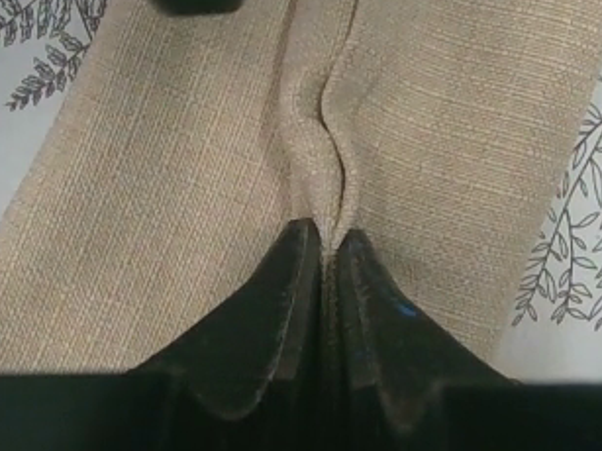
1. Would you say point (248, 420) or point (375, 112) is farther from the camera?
point (375, 112)
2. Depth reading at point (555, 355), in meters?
approx. 0.16 m
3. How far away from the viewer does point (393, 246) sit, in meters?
approx. 0.15 m
